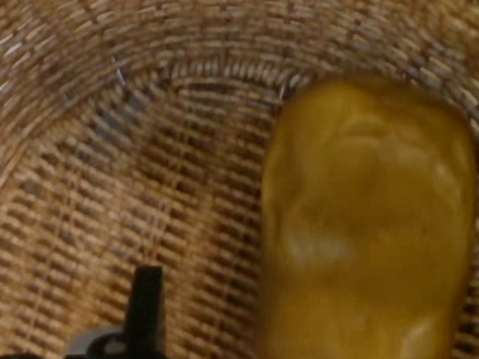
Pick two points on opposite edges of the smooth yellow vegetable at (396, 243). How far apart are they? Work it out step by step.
Physical size ~ 5.2 cm
Edge pixels: (262, 239), (473, 246)
Size in pixels = sqrt((473 - 262)**2 + (246 - 239)**2) = 211 px
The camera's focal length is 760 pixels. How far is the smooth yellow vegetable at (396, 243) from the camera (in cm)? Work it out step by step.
Depth = focal length * physical size / size in pixels = 760 * 5.2 / 211 = 18.7 cm
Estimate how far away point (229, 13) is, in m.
0.23
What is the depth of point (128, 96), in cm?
25.5
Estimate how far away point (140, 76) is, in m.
0.25
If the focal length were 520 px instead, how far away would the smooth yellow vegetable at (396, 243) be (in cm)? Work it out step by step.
Depth = focal length * physical size / size in pixels = 520 * 5.2 / 211 = 12.8 cm
